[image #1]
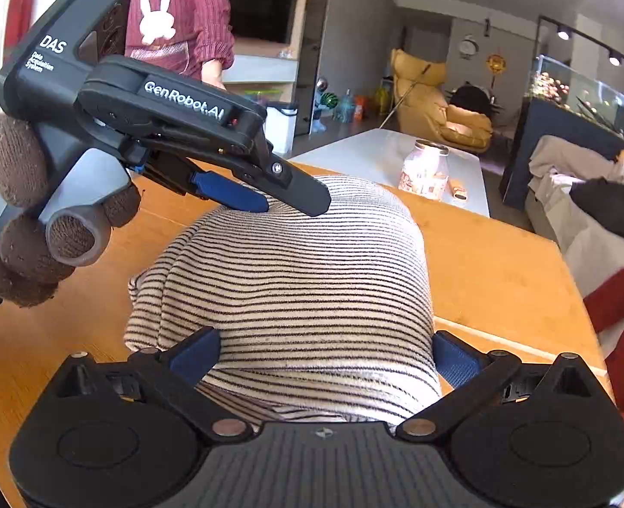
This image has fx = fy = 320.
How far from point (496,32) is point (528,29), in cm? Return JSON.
{"estimate_cm": 65}

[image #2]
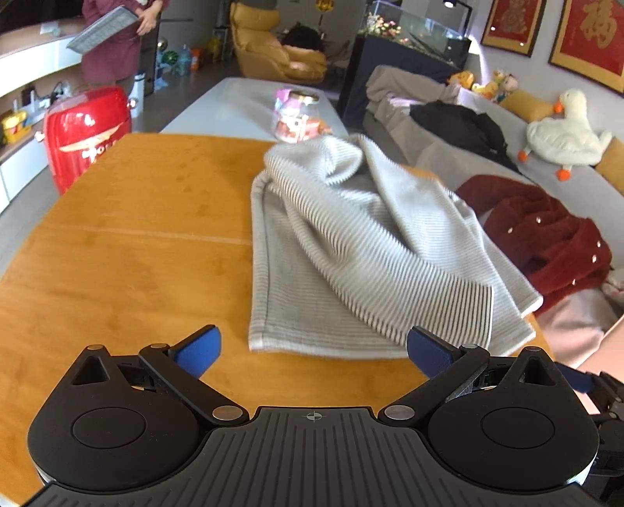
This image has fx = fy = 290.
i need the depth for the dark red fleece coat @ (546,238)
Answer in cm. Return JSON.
{"estimate_cm": 57}

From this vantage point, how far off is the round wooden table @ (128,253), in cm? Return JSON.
{"estimate_cm": 23}

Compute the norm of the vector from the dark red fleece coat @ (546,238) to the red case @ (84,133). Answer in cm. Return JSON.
{"estimate_cm": 116}

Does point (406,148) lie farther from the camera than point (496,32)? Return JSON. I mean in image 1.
{"estimate": false}

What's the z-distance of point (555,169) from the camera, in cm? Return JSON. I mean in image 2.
{"estimate_cm": 103}

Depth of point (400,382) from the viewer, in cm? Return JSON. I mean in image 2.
{"estimate_cm": 20}

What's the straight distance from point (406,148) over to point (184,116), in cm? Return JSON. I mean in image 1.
{"estimate_cm": 137}

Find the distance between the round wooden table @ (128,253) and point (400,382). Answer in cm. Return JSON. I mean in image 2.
{"estimate_cm": 25}

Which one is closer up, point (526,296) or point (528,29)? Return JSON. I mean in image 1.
{"estimate": "point (526,296)"}

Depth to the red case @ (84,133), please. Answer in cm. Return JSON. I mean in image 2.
{"estimate_cm": 48}

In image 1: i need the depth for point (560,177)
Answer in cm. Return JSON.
{"estimate_cm": 142}

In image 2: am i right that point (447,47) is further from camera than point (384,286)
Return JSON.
{"estimate": true}

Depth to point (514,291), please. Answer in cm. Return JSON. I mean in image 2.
{"estimate_cm": 29}

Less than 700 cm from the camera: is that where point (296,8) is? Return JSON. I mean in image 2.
{"estimate": true}

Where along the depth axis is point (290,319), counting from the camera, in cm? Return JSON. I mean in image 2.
{"estimate_cm": 21}

